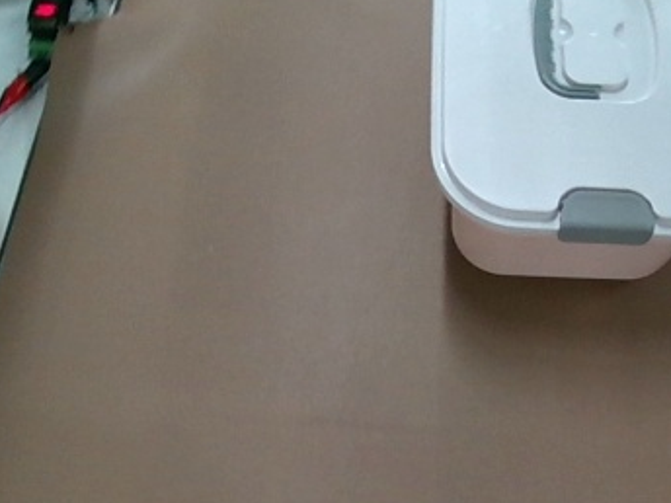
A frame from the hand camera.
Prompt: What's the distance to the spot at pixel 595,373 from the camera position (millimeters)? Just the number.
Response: 603

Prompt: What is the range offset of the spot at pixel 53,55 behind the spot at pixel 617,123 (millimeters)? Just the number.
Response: 264

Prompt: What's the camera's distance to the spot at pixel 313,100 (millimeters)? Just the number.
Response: 747

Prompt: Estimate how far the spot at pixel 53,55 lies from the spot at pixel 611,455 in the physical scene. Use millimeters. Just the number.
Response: 635

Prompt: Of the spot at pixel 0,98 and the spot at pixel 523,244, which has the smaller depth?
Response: spot at pixel 523,244

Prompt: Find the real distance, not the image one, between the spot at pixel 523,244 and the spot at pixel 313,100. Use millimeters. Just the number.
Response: 287

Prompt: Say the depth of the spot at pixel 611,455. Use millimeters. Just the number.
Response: 571

